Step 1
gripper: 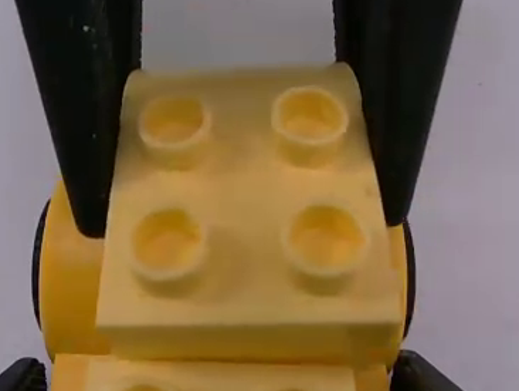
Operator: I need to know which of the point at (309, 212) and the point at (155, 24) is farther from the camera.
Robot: The point at (155, 24) is the more distant one.
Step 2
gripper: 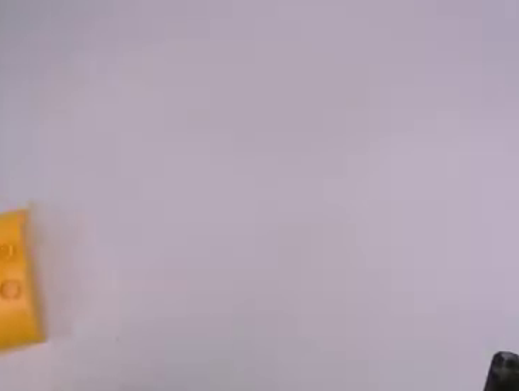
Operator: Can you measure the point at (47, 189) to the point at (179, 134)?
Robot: I get 2.8 inches.
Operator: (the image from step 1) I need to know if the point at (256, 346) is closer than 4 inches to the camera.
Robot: Yes
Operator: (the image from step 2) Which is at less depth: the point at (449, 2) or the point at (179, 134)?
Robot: The closer one is the point at (179, 134).
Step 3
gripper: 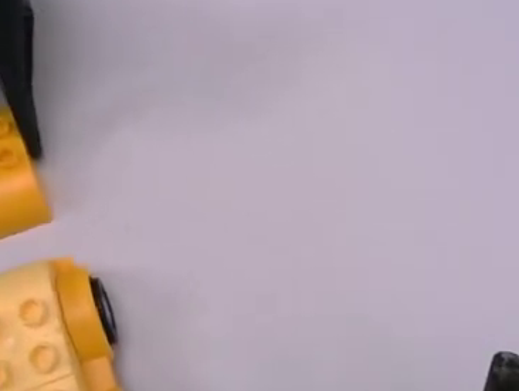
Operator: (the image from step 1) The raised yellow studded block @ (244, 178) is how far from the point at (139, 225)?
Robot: I'd say 0.5 inches.
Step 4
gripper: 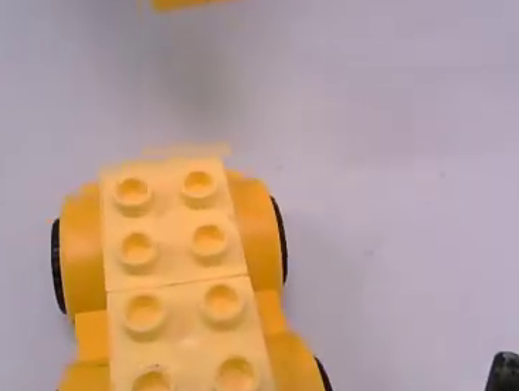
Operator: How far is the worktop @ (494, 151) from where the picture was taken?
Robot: 8.4 inches.
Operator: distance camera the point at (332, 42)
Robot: That's 9.8 inches.
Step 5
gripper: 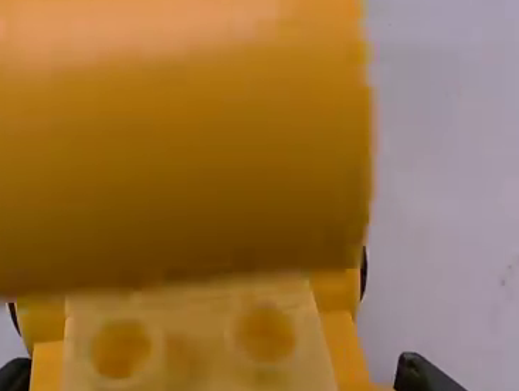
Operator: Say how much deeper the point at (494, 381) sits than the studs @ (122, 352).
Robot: Something like 1.6 inches.
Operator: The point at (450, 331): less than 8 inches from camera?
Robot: Yes
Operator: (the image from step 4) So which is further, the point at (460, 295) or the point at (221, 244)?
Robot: The point at (460, 295) is more distant.
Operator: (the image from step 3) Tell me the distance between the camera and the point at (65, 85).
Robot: Estimated at 10.6 inches.
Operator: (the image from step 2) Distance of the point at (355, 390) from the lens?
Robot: Around 10.6 inches.
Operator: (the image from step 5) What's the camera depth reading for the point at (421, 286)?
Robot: 4.7 inches.
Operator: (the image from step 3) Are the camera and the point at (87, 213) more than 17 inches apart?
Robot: No
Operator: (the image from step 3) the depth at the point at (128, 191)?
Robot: It's 9.8 inches away.
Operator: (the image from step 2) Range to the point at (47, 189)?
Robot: It's 10.5 inches away.
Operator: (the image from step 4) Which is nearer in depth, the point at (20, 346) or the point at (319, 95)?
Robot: the point at (20, 346)
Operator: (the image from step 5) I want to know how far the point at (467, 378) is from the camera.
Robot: It's about 4.2 inches away.
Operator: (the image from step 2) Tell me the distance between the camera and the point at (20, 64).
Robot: It's roughly 11.0 inches from the lens.
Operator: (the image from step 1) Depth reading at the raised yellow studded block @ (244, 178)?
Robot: 2.7 inches from the camera.
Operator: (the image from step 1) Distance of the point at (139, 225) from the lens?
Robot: 2.6 inches, roughly.
